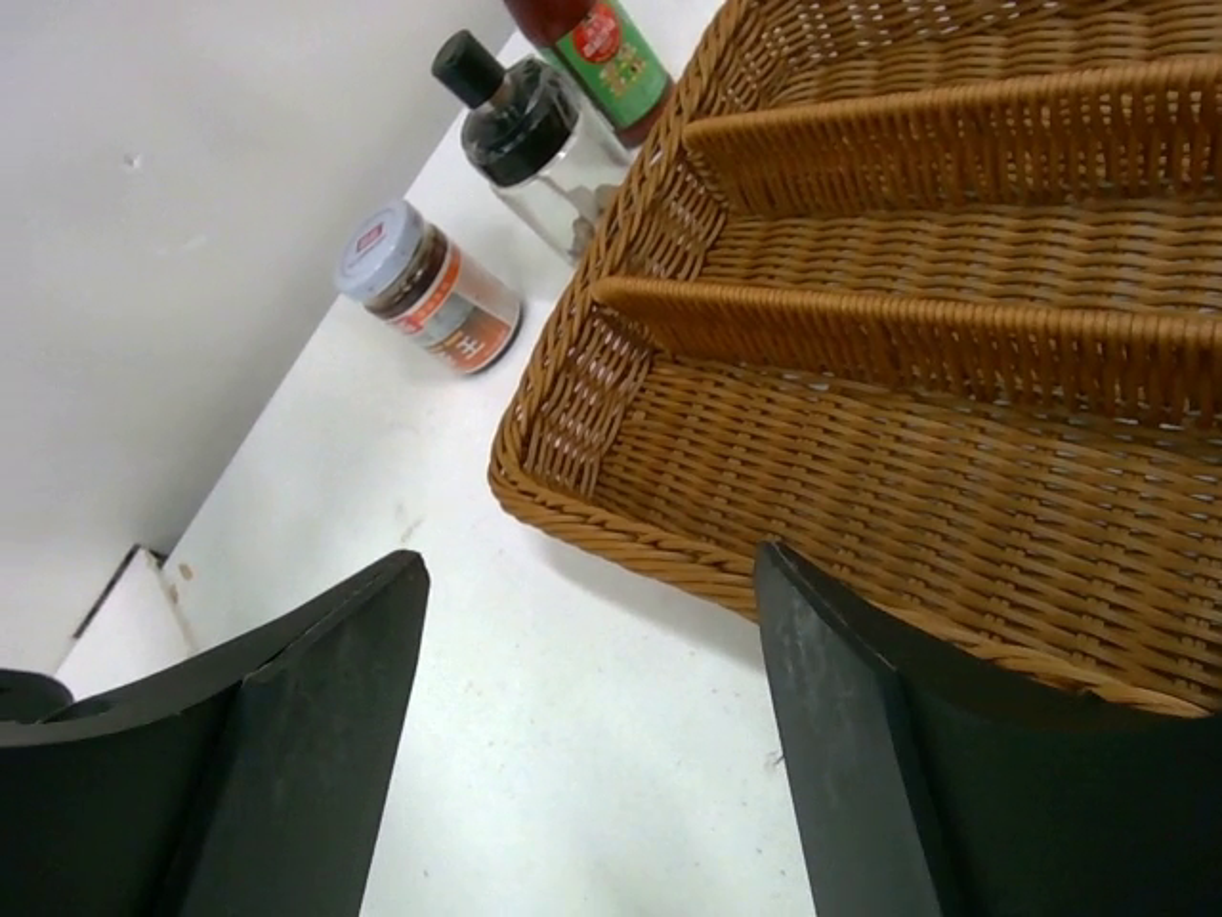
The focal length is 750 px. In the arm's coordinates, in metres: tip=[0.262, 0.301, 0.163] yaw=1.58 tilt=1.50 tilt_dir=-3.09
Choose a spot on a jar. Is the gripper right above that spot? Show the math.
Jar: pixel (413, 277)
Spot straight below the gripper: (848, 724)
Error right in the image: about -0.161 m
Error up in the image: about 0.244 m
Image right, in the arm's axes = (cos(yaw), sin(yaw)) = (cos(1.58), sin(1.58)) = (-0.009, 1.000)
Image up, in the arm's axes = (-sin(yaw), cos(yaw)) = (-1.000, -0.009)
Move = error right * image right + error up * image up = -0.161 * (-0.009, 1.000) + 0.244 * (-1.000, -0.009) = (-0.243, -0.163) m
Target = tip + move = (0.262, 0.301) + (-0.243, -0.163) = (0.019, 0.138) m
Distance to move = sqrt((-0.243)^2 + (-0.163)^2) = 0.293 m
Lined up (within 0.02 m)? 0.293 >= 0.02, so no
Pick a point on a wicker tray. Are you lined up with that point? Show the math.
Wicker tray: pixel (1033, 533)
Spot straight below the gripper: (848, 724)
Error right in the image: about 0.070 m
Error up in the image: about 0.043 m
Image right, in the arm's axes = (cos(yaw), sin(yaw)) = (cos(1.58), sin(1.58)) = (-0.009, 1.000)
Image up, in the arm's axes = (-sin(yaw), cos(yaw)) = (-1.000, -0.009)
Move = error right * image right + error up * image up = 0.070 * (-0.009, 1.000) + 0.043 * (-1.000, -0.009) = (-0.044, 0.070) m
Target = tip + move = (0.262, 0.301) + (-0.044, 0.070) = (0.218, 0.371) m
Distance to move = sqrt((-0.044)^2 + 0.070^2) = 0.083 m
Lined up (within 0.02 m)? 0.083 >= 0.02, so no
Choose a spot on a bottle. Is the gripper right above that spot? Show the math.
Bottle: pixel (548, 157)
Spot straight below the gripper: (848, 724)
Error right in the image: about -0.060 m
Error up in the image: about 0.251 m
Image right, in the arm's axes = (cos(yaw), sin(yaw)) = (cos(1.58), sin(1.58)) = (-0.009, 1.000)
Image up, in the arm's axes = (-sin(yaw), cos(yaw)) = (-1.000, -0.009)
Move = error right * image right + error up * image up = -0.060 * (-0.009, 1.000) + 0.251 * (-1.000, -0.009) = (-0.250, -0.062) m
Target = tip + move = (0.262, 0.301) + (-0.250, -0.062) = (0.012, 0.239) m
Distance to move = sqrt((-0.250)^2 + (-0.062)^2) = 0.258 m
Lined up (within 0.02 m)? 0.258 >= 0.02, so no
